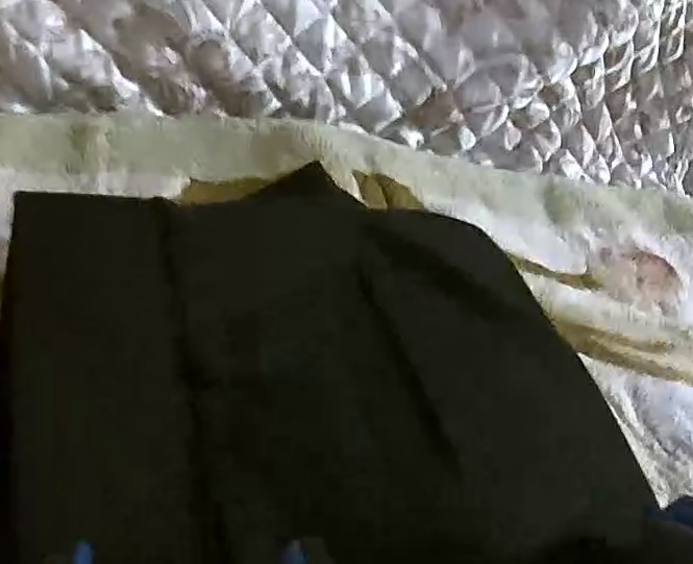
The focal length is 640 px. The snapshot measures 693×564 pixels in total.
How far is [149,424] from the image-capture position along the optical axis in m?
0.151

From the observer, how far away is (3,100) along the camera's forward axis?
0.346 meters

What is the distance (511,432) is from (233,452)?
0.085 m

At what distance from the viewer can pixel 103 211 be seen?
198 mm

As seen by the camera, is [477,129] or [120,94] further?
[477,129]

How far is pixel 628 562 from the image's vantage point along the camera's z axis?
156 mm

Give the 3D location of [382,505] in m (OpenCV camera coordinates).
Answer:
(0.010, 0.054, 0.151)

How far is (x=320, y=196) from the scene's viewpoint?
24.9 cm

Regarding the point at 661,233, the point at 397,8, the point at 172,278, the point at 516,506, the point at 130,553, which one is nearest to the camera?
the point at 130,553

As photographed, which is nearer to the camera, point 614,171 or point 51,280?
point 51,280

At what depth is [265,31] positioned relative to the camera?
391 millimetres

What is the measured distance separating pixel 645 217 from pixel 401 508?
1.342 feet

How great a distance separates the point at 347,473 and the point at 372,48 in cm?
34.0

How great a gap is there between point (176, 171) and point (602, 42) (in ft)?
1.134

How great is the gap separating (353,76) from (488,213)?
0.130 metres

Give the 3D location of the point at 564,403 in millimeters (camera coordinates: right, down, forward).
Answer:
(76, 38, 208)

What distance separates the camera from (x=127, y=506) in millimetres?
131

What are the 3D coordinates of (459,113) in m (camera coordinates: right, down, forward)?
(0.087, -0.125, 0.462)

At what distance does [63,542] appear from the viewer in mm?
119

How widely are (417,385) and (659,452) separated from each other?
14.9 centimetres

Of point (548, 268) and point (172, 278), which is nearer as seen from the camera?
point (172, 278)

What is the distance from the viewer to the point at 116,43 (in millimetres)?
361

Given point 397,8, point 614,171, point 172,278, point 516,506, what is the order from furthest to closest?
point 614,171, point 397,8, point 172,278, point 516,506
